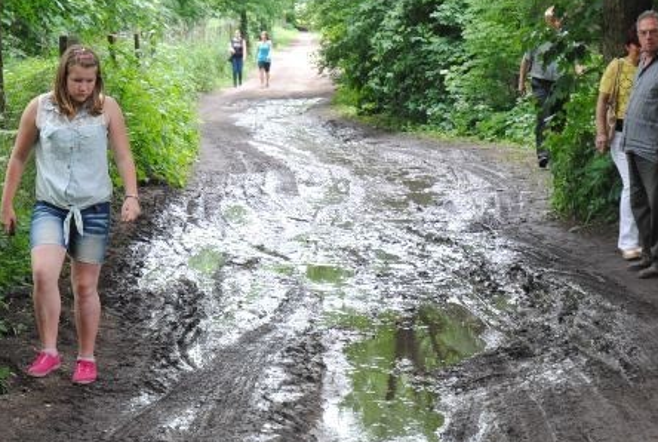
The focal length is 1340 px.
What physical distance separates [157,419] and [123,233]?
649 cm

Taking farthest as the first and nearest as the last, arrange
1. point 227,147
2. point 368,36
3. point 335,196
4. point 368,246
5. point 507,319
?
point 368,36, point 227,147, point 335,196, point 368,246, point 507,319

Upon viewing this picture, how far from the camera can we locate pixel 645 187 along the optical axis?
35.9 ft

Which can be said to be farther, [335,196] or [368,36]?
[368,36]

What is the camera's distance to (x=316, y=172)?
62.4 feet

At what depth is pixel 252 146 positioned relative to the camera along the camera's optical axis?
23.4 m

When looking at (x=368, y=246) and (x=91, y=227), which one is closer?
(x=91, y=227)

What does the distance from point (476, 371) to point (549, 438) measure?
1.53 metres

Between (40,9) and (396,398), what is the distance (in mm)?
14951

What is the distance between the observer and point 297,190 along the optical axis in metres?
17.0

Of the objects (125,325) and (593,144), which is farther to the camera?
(593,144)

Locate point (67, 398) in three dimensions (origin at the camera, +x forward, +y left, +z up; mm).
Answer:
(7695, 1506, -1020)

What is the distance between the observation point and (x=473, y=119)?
83.2 ft

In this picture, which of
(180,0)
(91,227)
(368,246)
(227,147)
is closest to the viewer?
(91,227)

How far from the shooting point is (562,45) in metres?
13.6

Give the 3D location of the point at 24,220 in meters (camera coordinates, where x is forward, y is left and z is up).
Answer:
(11.45, 2.61, 0.01)

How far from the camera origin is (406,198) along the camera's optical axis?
1619cm

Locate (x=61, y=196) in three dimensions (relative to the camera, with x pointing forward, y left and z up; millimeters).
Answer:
(7881, 1579, 144)

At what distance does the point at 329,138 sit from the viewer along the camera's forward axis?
2526cm

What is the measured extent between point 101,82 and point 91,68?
27 cm

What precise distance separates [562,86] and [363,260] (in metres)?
3.19

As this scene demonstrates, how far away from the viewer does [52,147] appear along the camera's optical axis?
7867 millimetres

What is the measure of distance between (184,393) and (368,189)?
9.47m
